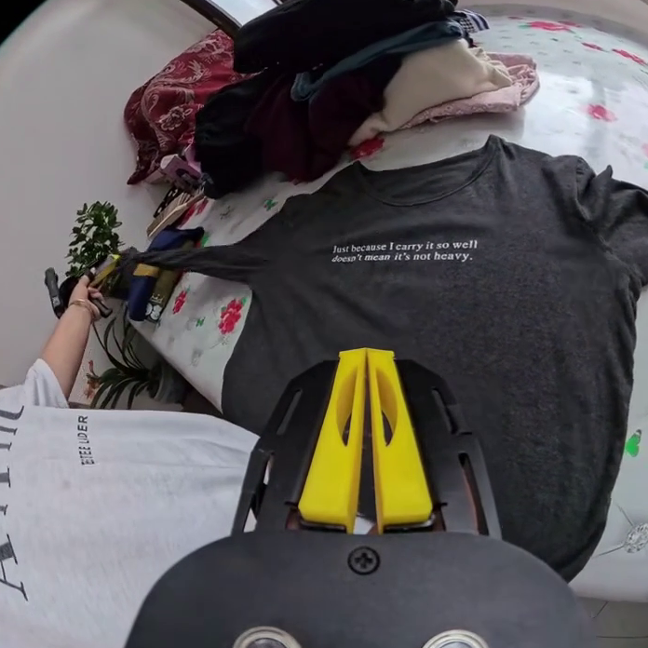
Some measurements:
Q: Tell me the distance between the camera and the point at (585, 412). (in m)
A: 0.174
Q: Tell me the distance between the camera and the point at (342, 226). (in m)
A: 0.479
Q: Tell me the distance between the camera and the point at (257, 322). (in m)
A: 0.522
Q: Tell me the distance between the camera and the point at (530, 438). (in m)
A: 0.201
Q: Tell me the distance between the camera and the point at (314, 492). (in m)
A: 0.059
Q: Tell me the distance between the camera and the point at (130, 350). (in m)
A: 1.418
Q: quick q: the point at (366, 291) under 0.8m from the cam?
A: yes
